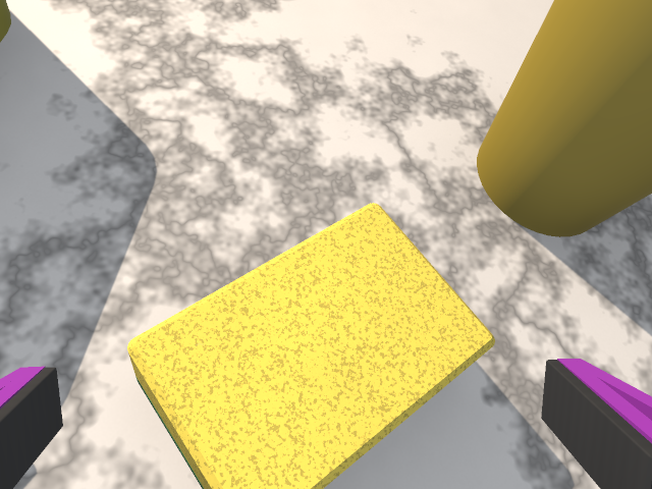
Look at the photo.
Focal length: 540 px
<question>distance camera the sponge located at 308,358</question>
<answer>0.145 m</answer>
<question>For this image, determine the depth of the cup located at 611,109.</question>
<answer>0.165 m</answer>
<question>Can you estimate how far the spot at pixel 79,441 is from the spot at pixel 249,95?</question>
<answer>0.149 m</answer>
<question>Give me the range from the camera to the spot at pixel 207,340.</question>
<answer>0.141 m</answer>
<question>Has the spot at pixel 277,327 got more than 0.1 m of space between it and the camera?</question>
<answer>yes</answer>
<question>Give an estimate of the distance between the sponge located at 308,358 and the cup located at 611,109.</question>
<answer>0.117 m</answer>
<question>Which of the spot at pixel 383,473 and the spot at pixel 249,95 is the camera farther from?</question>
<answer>the spot at pixel 249,95</answer>
